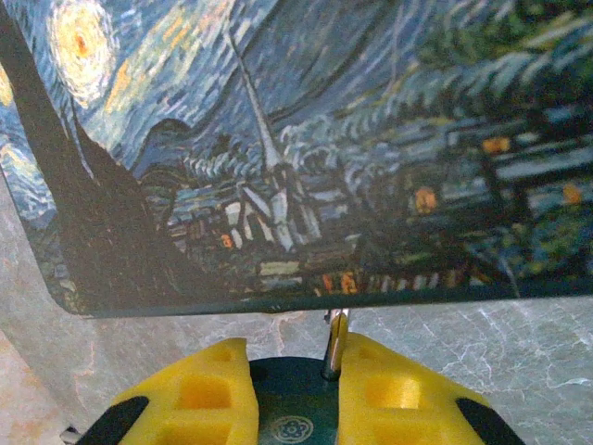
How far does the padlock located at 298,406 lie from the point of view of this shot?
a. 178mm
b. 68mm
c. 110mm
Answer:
b.
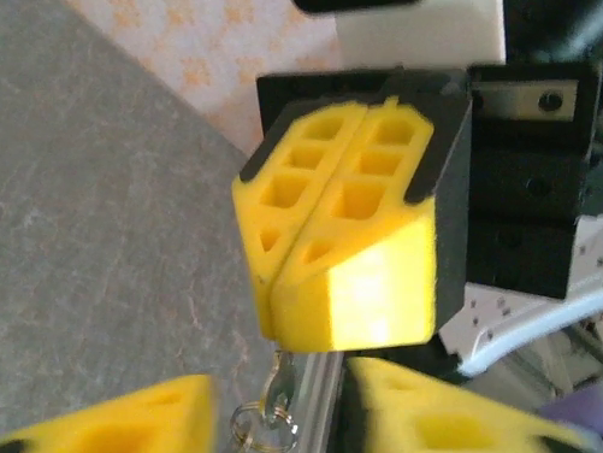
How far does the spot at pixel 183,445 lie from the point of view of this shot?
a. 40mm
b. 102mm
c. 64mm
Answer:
c.
